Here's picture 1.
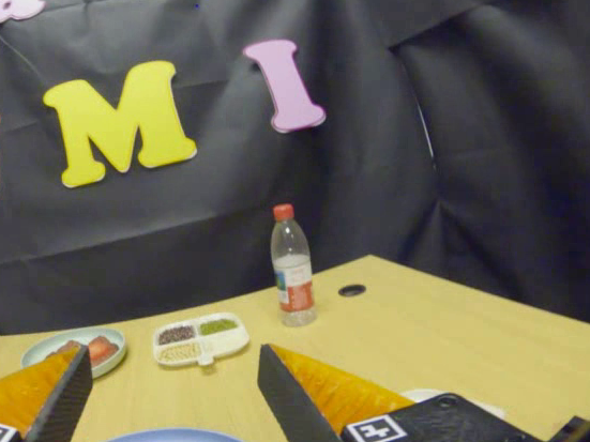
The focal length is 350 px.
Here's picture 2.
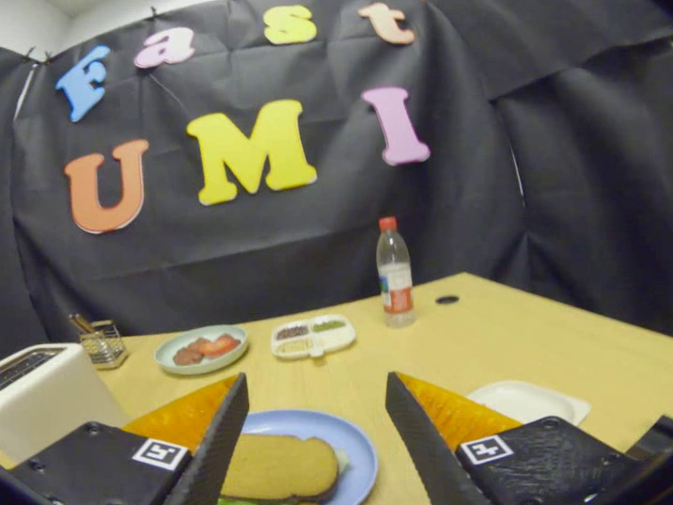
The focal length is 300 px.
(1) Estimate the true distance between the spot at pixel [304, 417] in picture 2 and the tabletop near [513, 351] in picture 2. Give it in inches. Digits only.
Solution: 12.3
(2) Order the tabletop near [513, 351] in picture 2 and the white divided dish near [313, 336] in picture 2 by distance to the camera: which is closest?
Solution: tabletop
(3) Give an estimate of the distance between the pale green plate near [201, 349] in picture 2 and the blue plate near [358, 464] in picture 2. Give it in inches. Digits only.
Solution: 17.9
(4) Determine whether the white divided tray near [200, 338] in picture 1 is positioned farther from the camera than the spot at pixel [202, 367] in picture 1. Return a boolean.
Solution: True
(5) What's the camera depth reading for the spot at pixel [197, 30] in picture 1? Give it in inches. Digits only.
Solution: 32.0
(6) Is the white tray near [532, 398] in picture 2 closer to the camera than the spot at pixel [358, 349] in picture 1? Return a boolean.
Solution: True
